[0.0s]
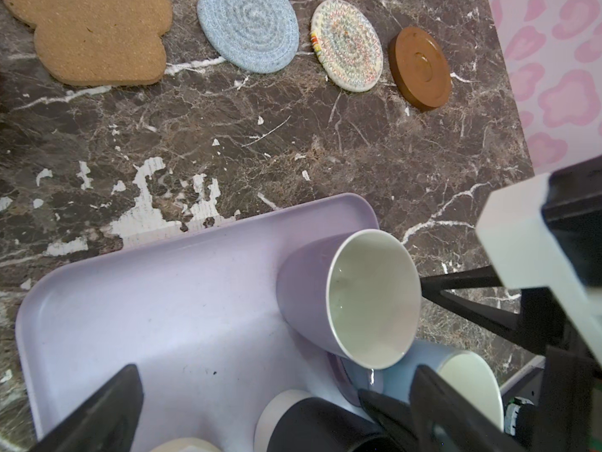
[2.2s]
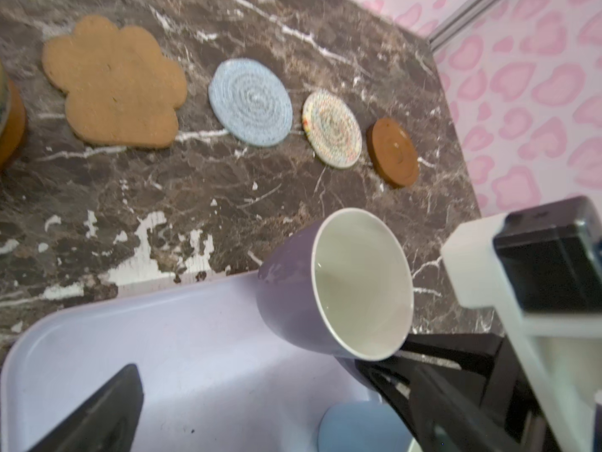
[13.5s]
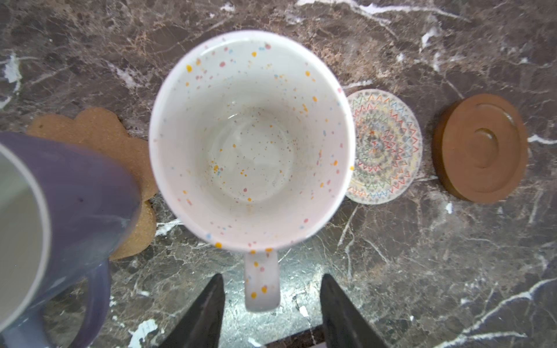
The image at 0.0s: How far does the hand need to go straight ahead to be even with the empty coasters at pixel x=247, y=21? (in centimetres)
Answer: about 27.2 centimetres
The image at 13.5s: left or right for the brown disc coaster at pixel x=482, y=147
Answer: right
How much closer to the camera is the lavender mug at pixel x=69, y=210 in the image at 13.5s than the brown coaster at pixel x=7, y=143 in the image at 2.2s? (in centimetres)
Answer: 10.9 centimetres
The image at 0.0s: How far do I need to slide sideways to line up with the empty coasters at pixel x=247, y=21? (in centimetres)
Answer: left: 2.2 centimetres
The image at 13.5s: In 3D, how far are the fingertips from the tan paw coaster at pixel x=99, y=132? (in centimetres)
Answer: about 17.7 centimetres
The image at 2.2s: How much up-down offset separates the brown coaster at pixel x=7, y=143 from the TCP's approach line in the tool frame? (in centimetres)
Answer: up: 4.4 centimetres
